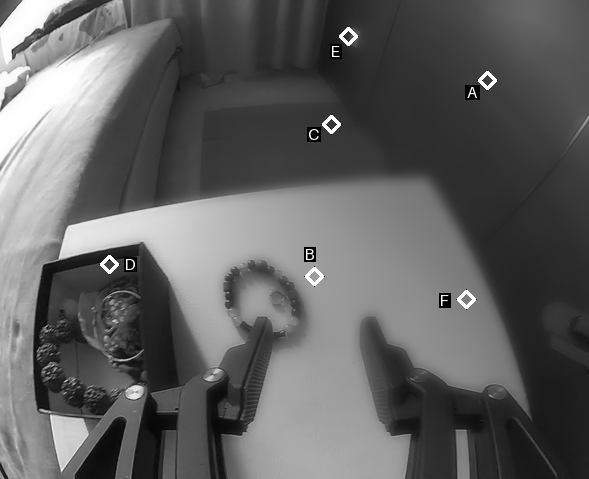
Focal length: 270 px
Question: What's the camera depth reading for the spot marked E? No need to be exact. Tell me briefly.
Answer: 988 millimetres or so.

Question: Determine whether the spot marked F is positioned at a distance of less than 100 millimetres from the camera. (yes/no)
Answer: no

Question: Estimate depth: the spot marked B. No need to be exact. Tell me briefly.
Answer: The spot marked B sits about 221 millimetres away.

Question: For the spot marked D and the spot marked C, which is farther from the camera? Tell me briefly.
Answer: The spot marked C.

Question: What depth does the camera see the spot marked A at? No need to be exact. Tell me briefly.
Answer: Its depth is about 426 millimetres.

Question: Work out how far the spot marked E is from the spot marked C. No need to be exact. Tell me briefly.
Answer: Roughly 473 millimetres in a straight line.

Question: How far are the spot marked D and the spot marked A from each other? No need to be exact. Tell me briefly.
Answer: approx 744 millimetres

